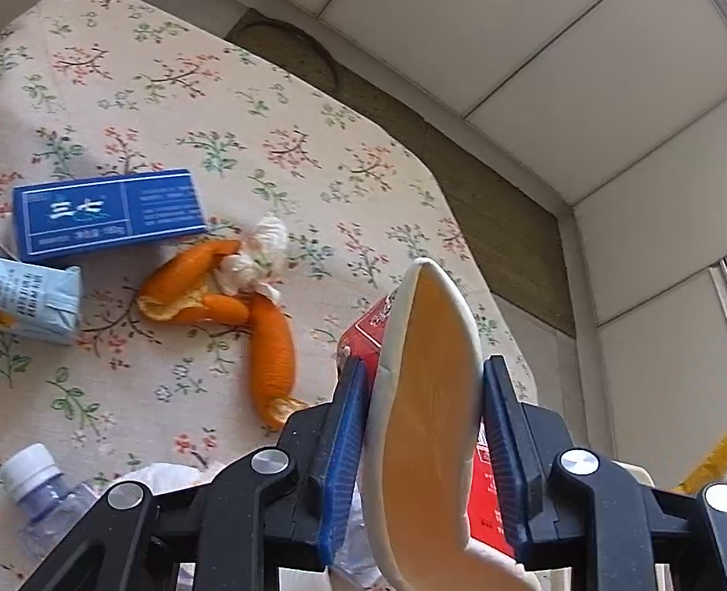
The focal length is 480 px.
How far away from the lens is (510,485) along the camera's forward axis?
7.6cm

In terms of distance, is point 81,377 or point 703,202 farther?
point 703,202

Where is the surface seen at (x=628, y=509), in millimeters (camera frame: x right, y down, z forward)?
(40, 34, 61)

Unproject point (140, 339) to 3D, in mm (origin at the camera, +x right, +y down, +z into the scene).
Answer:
(-137, 29, 274)

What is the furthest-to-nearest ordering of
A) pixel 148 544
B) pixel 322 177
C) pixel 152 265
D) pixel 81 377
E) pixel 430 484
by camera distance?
pixel 322 177, pixel 152 265, pixel 81 377, pixel 430 484, pixel 148 544

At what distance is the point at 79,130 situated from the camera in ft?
0.928

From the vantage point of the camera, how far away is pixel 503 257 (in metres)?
1.040

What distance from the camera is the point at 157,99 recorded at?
34.2 centimetres

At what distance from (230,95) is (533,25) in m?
0.725

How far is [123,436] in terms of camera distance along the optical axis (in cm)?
24.3

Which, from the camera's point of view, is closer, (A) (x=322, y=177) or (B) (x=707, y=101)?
(A) (x=322, y=177)

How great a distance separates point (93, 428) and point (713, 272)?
983 millimetres

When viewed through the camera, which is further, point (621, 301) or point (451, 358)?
point (621, 301)

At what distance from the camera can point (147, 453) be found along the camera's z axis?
0.248m

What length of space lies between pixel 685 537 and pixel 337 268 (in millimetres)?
328

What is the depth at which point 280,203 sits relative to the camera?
371 millimetres

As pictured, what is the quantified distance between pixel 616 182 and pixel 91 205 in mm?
1188

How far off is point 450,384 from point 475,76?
3.255ft

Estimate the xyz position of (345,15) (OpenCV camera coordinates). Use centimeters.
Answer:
(-5.2, -56.7, 86.9)

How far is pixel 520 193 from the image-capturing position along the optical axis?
1.210 meters

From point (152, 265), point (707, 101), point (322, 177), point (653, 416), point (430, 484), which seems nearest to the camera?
point (430, 484)

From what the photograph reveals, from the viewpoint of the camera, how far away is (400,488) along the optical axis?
102mm

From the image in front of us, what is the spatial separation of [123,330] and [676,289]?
95.4cm
